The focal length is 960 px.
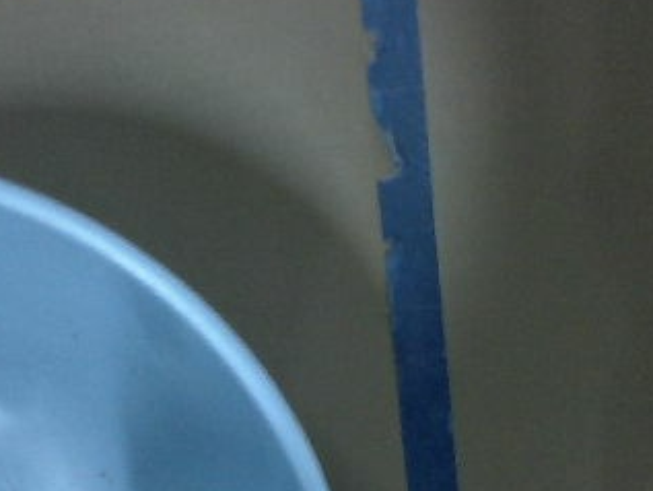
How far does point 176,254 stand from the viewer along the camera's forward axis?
0.177 meters

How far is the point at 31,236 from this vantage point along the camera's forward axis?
156 millimetres

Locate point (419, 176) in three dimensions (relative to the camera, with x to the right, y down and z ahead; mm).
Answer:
(17, -12, 176)

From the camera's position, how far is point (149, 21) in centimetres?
17.2

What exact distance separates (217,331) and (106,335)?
0.037m

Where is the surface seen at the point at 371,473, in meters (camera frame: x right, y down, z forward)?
(0.009, 0.044, 0.183)

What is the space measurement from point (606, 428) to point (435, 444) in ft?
0.108

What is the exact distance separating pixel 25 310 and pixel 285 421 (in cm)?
5.7

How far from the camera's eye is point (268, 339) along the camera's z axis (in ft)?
0.588

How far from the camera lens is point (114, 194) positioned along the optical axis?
17.6 centimetres

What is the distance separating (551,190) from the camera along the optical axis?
177 millimetres

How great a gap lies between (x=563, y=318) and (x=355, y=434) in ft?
0.147

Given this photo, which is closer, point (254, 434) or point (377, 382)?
point (254, 434)

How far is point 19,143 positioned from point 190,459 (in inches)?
2.56

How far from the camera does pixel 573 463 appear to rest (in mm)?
183

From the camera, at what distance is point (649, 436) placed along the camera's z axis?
0.183 metres

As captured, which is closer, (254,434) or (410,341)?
(254,434)

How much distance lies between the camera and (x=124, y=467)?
0.584 ft

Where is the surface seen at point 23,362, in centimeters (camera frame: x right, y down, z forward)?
(-5.6, 2.2, 17.5)

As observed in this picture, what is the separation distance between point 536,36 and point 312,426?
8.2cm
